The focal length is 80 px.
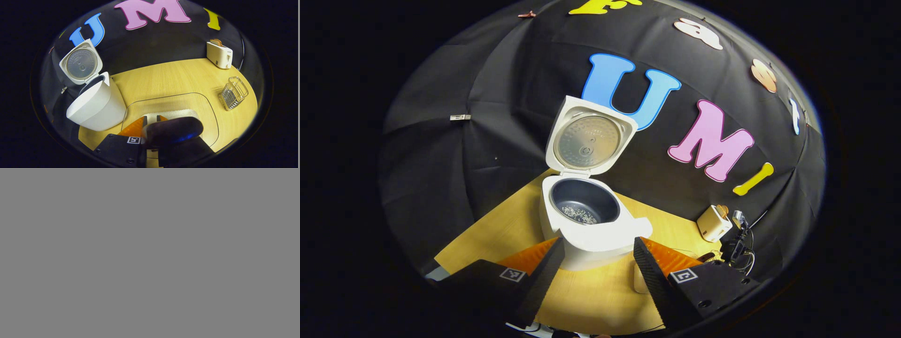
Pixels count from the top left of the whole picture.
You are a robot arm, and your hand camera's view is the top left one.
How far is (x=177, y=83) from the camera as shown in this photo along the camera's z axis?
1.175 ft

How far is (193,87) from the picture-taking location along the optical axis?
0.302 m

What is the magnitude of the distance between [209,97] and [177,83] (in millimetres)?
177

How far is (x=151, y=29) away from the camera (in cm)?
28.2

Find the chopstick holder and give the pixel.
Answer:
(233, 93)

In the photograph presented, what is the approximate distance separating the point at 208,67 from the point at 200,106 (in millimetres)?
335

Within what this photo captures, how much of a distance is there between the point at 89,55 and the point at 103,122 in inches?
13.77

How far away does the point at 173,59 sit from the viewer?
0.474m

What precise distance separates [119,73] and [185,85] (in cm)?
52.5

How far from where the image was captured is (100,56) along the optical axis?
0.401m

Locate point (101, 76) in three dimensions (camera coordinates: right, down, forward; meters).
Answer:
(-0.227, -0.054, 0.301)

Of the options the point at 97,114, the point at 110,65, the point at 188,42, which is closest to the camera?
the point at 97,114

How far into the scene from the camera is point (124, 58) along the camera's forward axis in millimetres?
451

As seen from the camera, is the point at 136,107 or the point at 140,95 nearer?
the point at 136,107

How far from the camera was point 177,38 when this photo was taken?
1.092 feet

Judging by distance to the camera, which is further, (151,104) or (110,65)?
(110,65)

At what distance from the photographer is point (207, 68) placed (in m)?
0.363

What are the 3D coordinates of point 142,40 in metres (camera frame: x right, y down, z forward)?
(-0.037, -0.289, 0.344)
